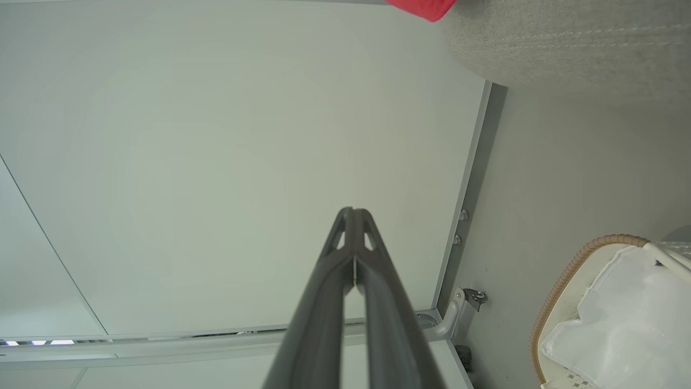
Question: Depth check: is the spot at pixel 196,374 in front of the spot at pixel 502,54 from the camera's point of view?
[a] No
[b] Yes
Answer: a

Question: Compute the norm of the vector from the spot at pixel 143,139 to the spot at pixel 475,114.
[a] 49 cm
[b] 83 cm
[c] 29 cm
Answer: b

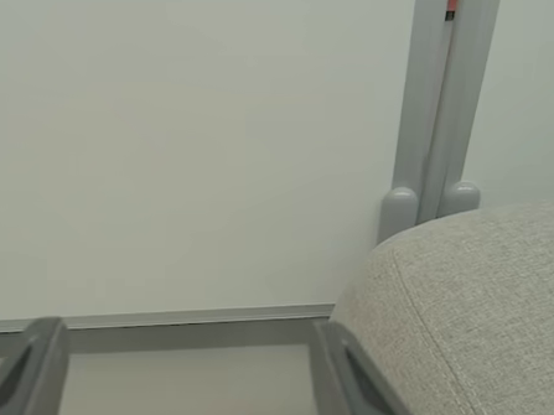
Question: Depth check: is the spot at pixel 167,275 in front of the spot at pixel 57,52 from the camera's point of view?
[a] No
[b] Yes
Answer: a

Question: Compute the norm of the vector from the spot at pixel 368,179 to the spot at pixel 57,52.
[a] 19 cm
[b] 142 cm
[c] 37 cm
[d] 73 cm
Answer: c

